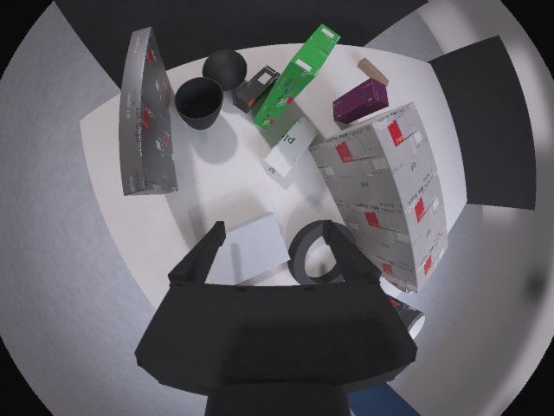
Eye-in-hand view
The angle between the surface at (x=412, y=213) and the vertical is 90 degrees.
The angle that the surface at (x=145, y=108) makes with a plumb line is 1 degree.
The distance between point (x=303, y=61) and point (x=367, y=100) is 13.3 centimeters.
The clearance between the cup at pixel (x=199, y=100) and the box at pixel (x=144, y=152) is 1.5 centimeters.
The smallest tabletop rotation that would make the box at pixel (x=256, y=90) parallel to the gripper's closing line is 54 degrees.
